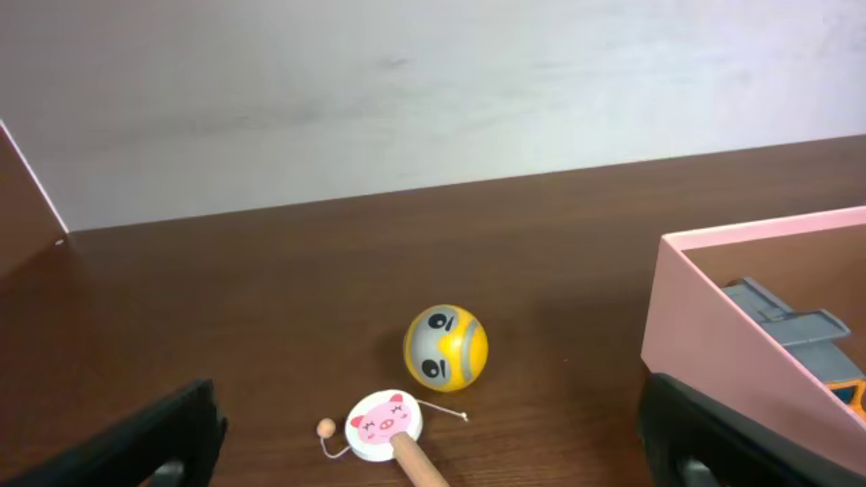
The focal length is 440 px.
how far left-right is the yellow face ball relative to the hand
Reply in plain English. The sideways correction needed to align the end effector with the yellow face ball is 0.8 cm right.
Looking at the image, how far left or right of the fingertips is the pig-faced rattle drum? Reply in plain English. Measured left/right from the fingertips, the pig-faced rattle drum sits 3.3 cm left.
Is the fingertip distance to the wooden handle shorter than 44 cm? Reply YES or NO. YES.
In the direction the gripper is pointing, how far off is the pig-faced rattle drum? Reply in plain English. The along-axis distance from the fingertips to the pig-faced rattle drum works out to 13.3 cm.
